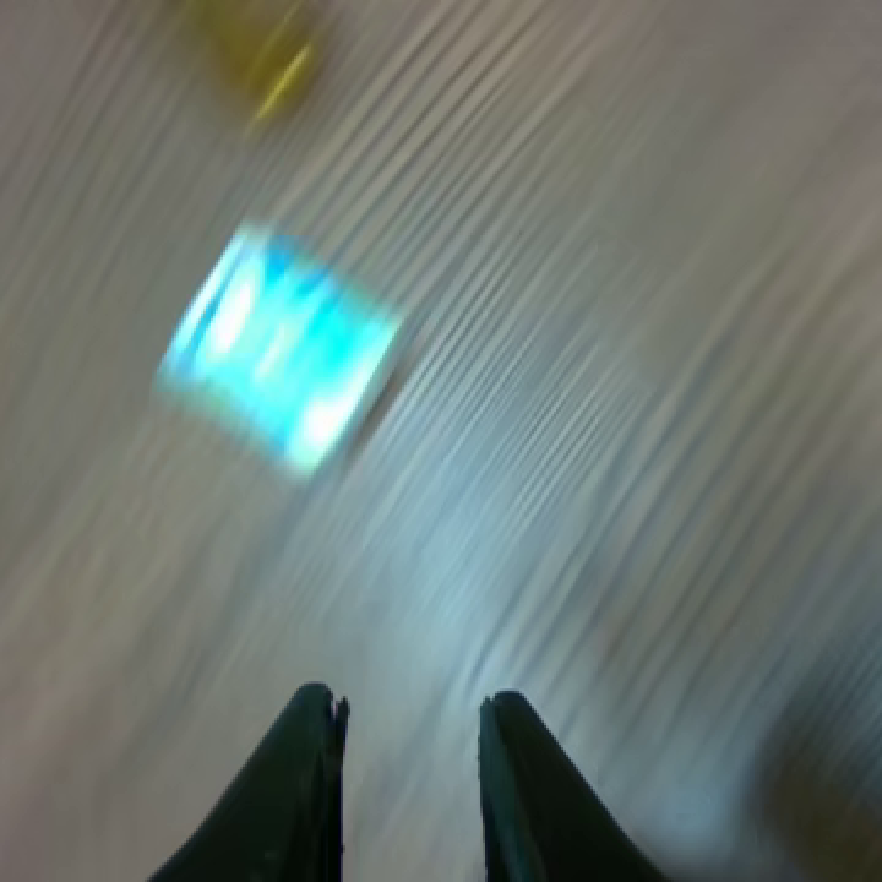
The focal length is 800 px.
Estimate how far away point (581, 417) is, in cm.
29.2
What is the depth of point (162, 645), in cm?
31.0
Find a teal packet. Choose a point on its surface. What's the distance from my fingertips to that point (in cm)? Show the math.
Where the fingertips would meet: at (432, 729), depth ≈ 9.5 cm
Teal packet: at (285, 341), depth ≈ 31.3 cm
Forward = object depth - fingertip depth = 31.3 - 9.5 = 21.8 cm
Right of the fingertips ≈ -5.8 cm
Down from the fingertips ≈ -7.2 cm
Total distance = √(forward² + right² + down²) = √(21.8² + (-5.8)² + (-7.2)²) = 23.7 cm
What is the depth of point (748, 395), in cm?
28.2
